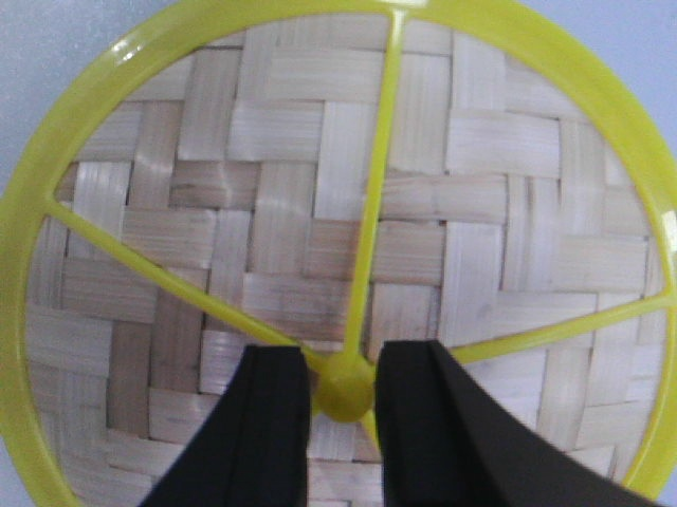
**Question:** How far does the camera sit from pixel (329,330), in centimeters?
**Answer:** 13.6

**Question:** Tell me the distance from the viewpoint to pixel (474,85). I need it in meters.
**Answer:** 0.143

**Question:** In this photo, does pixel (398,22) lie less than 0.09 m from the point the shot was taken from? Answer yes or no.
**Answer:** No

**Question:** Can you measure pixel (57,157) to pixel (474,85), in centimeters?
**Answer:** 11.8

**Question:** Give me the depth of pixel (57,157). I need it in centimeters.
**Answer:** 14.8

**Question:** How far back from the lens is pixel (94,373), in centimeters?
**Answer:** 14.9

